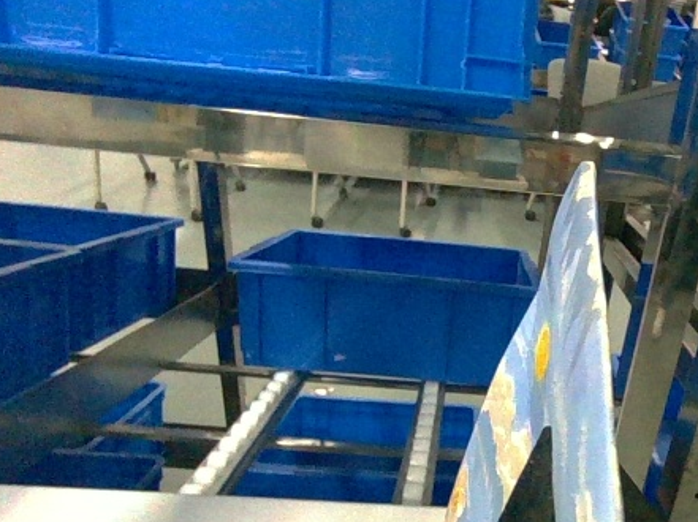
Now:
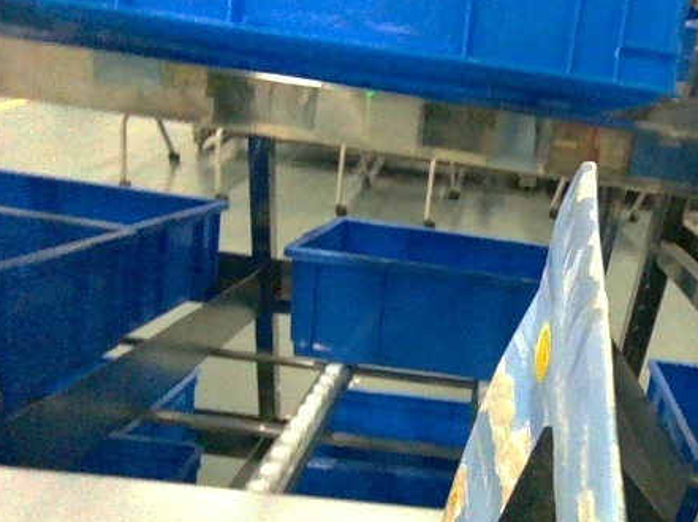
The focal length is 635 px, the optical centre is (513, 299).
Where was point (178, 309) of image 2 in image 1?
[132, 325]
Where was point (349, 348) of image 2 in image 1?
[297, 356]
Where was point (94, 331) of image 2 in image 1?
[41, 349]
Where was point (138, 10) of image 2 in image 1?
[14, 44]
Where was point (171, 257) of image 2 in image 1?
[123, 274]
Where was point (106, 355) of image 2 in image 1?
[55, 372]
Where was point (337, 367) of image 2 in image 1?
[286, 375]
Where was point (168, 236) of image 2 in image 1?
[118, 255]
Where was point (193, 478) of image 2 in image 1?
[156, 487]
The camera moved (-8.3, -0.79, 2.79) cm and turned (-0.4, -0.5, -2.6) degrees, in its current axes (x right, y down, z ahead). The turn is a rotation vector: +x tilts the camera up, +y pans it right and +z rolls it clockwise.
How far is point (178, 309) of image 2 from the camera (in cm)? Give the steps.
Same point in image 1: (132, 325)
Lens distortion: small
With the camera's turn undone = (132, 325) rotated by (0.4, 0.5, 2.6) degrees = (139, 303)
Parallax in x = 139 - 178 = -39 px
Pixels from centre = 139 - 513 = -374 px
Depth = (focal length × move right - pixels from centre × move ahead) / parallax = (635 × (-8.3) - (-374) × 2.79) / (-39) = (-5270.5 - (-1043.46)) / (-39) = -4227.04 / (-39) = 108.4 cm
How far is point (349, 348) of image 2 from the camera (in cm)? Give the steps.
Same point in image 1: (297, 356)
Lens distortion: small
With the camera's turn undone = (297, 356) rotated by (0.4, 0.5, 2.6) degrees = (301, 342)
Parallax in x = 301 - 349 = -48 px
Pixels from centre = 301 - 513 = -212 px
Depth = (focal length × move right - pixels from centre × move ahead) / parallax = (635 × (-8.3) - (-212) × 2.79) / (-48) = (-5270.5 - (-591.48)) / (-48) = -4679.02 / (-48) = 97.5 cm
